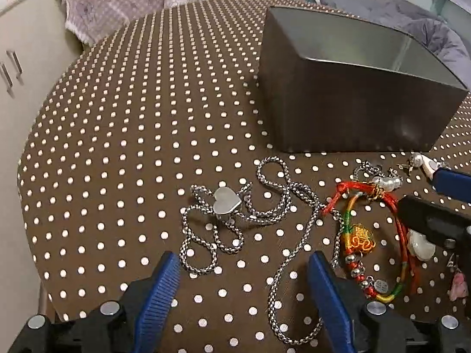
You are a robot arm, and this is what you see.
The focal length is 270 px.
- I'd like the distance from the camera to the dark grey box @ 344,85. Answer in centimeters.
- 12.7 centimeters.
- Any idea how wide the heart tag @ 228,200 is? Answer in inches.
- 0.5 inches.
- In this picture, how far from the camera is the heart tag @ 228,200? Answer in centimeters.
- 12.4 centimeters.
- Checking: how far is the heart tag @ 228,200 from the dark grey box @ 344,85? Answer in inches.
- 3.4 inches.
